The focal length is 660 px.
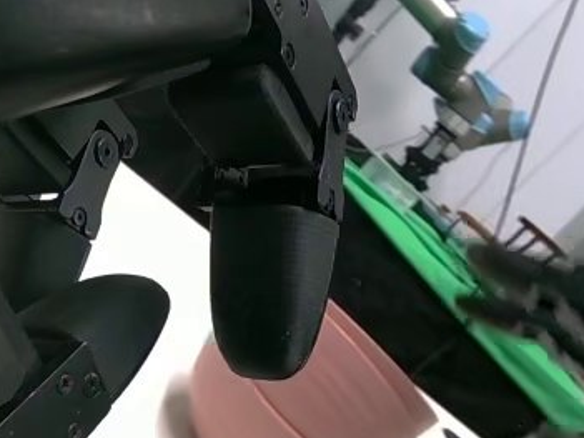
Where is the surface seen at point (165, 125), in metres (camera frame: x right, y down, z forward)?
(-0.179, -0.132, 0.925)

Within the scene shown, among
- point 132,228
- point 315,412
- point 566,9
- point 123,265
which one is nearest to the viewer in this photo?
point 315,412

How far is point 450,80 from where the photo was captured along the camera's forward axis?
55.73 inches

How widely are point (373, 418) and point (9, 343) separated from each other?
0.228m

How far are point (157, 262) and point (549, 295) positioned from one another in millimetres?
295

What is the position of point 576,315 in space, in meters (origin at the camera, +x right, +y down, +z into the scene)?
(0.121, 0.041, 0.285)

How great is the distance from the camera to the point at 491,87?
151.0 centimetres

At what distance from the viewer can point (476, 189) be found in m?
2.064

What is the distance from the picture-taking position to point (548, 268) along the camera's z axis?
0.297 meters

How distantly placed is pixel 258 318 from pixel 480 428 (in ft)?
3.735

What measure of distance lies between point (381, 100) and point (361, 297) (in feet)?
3.608

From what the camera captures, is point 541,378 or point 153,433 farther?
point 541,378

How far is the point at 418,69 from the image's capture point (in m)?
1.445

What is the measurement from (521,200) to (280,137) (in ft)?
7.188

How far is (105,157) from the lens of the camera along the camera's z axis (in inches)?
5.89

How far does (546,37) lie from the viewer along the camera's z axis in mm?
2029

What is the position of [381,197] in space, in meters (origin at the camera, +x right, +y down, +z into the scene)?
(0.150, -0.037, 1.117)

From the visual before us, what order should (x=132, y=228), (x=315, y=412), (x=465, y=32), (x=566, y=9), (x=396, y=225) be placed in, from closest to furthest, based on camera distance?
(x=315, y=412), (x=132, y=228), (x=396, y=225), (x=465, y=32), (x=566, y=9)

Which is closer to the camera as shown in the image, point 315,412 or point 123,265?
point 315,412

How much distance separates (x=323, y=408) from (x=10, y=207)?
19.5 cm

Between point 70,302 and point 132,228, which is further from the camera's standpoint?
point 132,228

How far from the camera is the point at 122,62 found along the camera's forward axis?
7.4 centimetres

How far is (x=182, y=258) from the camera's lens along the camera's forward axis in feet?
1.786
